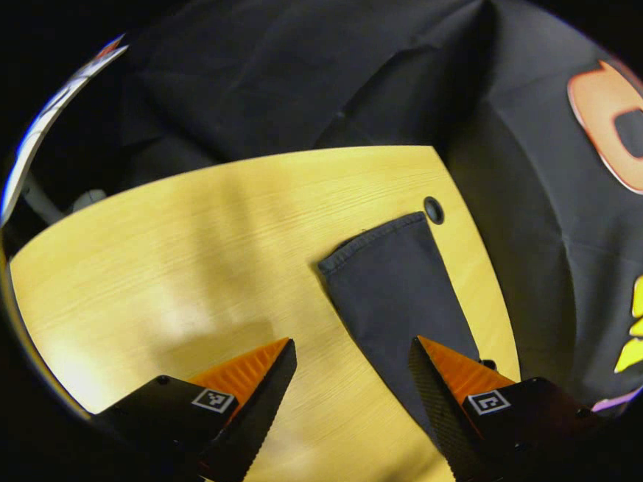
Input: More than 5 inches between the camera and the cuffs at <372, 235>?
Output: yes
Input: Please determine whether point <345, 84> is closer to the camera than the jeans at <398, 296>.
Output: no
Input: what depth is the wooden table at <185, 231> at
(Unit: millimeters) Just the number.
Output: 194
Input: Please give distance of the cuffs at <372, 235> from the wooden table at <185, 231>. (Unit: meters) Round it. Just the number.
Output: 0.21
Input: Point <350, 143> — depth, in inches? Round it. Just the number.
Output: 25
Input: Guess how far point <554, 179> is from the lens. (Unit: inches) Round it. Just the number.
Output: 9
